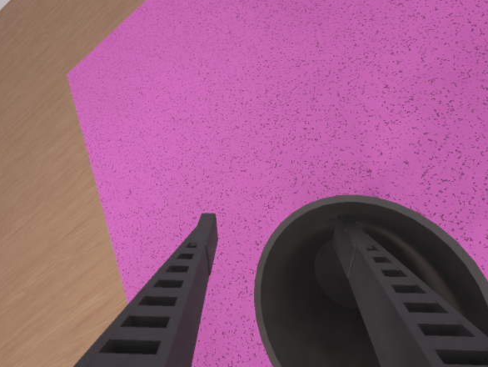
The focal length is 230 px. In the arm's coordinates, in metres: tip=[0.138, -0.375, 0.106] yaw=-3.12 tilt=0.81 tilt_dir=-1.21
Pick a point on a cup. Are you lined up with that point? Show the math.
Cup: pixel (321, 293)
Spot straight below the gripper: (302, 233)
Gap right in the picture ≈ 0.013 m
Gap up in the picture ≈ -0.044 m
Picture right, in the arm's axes = (cos(yaw), sin(yaw)) = (cos(-3.12), sin(-3.12)) = (-1.000, -0.022)
Picture up, in the arm's axes = (-sin(yaw), cos(yaw)) = (0.022, -1.000)
Move = gap right × picture right + gap up × picture up = 0.013 × (-1.000, -0.022) + (-0.044) × (0.022, -1.000) = (-0.014, 0.044) m
Target = tip + move = (0.138, -0.375) + (-0.014, 0.044) = (0.124, -0.331) m
Distance to move = √((-0.014)² + 0.044²) = 0.046 m
Lined up (within 0.02 m)? 0.046 ≥ 0.02, so no
